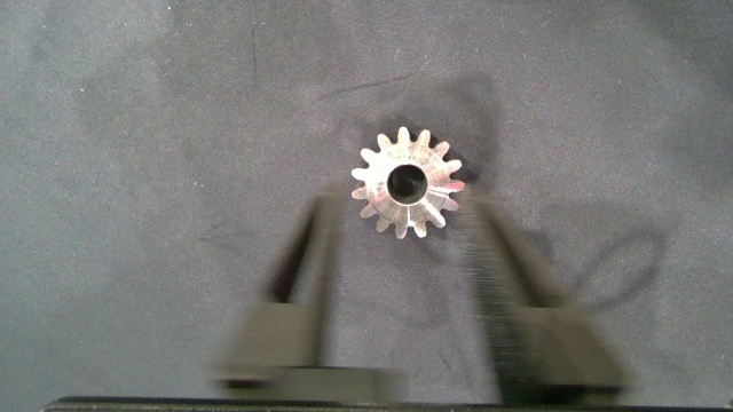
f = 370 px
- the small silver toothed gear distance to camera: 0.150 m
